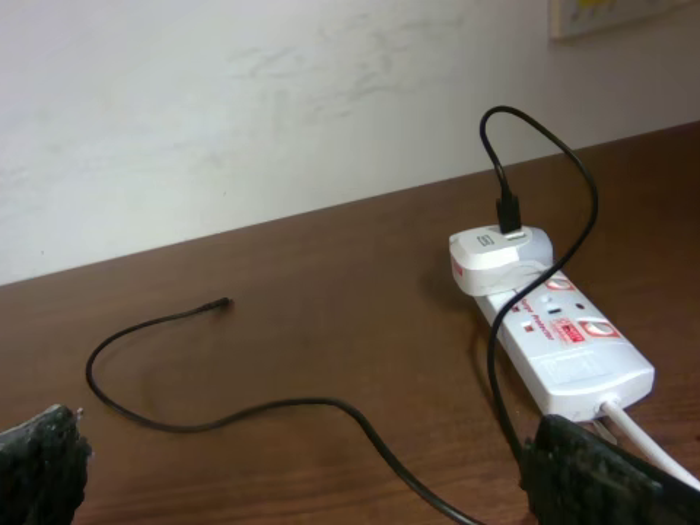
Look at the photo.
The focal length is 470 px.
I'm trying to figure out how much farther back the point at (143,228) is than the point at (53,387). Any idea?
About 20.5 centimeters

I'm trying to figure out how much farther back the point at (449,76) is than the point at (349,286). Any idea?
About 11.4 centimeters

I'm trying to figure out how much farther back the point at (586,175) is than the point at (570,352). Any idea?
About 25.5 centimeters

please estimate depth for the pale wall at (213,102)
About 54.4 centimeters

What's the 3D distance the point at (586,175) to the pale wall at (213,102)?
About 43.6 centimeters

